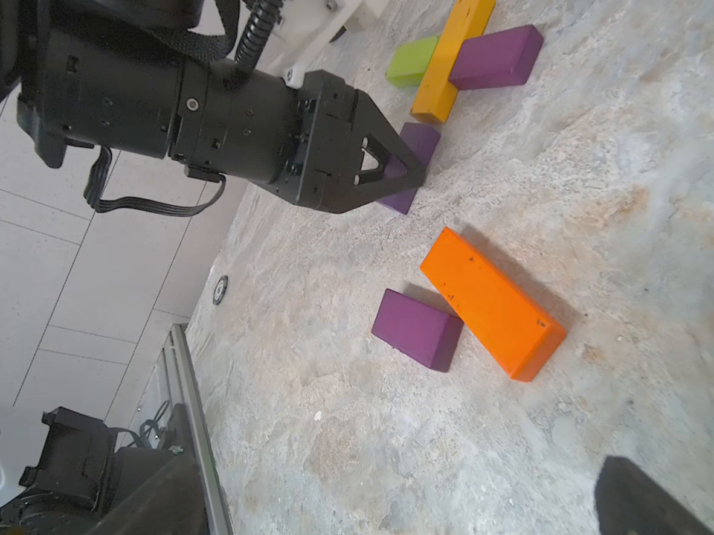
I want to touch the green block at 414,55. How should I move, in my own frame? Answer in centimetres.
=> In the end effector's own frame, reaching the green block at 414,55 takes a move of 1.0 centimetres to the right, 6.6 centimetres up and 30.7 centimetres forward.
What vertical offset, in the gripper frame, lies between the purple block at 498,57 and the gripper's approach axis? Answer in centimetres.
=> The TCP, moving up or down in the tool frame to center on the purple block at 498,57, needs to go 7.0 centimetres up.
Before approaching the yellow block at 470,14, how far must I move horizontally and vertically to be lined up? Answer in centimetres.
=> The end effector points straight at the yellow block at 470,14 after shifting 5.0 centimetres to the right and 9.3 centimetres up.
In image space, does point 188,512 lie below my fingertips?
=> Yes.
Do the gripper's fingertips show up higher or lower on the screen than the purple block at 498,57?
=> The gripper's fingertips are lower in the image.
